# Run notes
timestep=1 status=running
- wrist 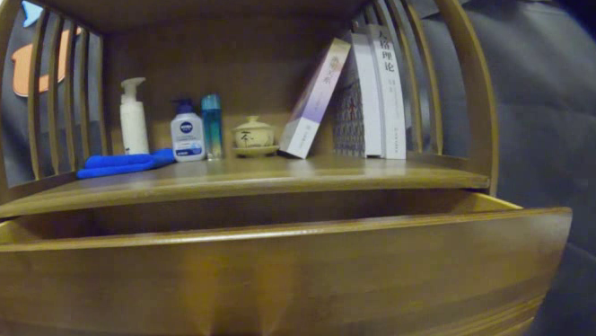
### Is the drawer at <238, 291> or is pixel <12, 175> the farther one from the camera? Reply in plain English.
In this photo, of the drawer at <238, 291> and pixel <12, 175>, the more distant one is pixel <12, 175>.

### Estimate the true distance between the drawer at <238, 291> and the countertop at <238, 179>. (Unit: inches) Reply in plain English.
The direct distance between the drawer at <238, 291> and the countertop at <238, 179> works out to 5.4 inches.

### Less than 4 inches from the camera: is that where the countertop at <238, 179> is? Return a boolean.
False

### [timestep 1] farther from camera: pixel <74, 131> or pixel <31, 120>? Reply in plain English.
Between pixel <74, 131> and pixel <31, 120>, the greater distance from the camera belongs to pixel <74, 131>.

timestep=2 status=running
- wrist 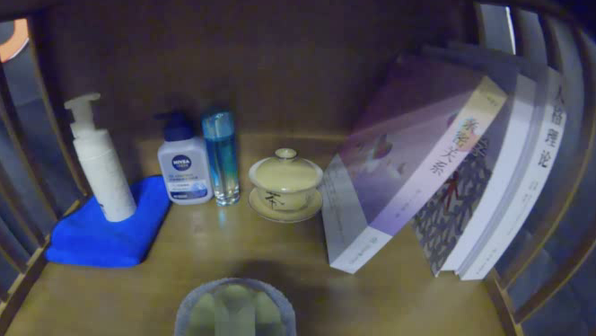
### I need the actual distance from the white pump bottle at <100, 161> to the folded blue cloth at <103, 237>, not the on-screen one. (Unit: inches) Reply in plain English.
As the crow flies, the white pump bottle at <100, 161> to the folded blue cloth at <103, 237> is 3.9 inches.

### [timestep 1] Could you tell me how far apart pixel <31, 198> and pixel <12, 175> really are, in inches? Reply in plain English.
The actual distance between pixel <31, 198> and pixel <12, 175> is close to 35.3 inches.

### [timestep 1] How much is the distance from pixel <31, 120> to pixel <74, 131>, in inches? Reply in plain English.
distance from pixel <31, 120> to pixel <74, 131> is roughly 4.6 inches

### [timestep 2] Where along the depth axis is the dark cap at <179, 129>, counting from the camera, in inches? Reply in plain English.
The dark cap at <179, 129> sits 11.6 inches from the camera.

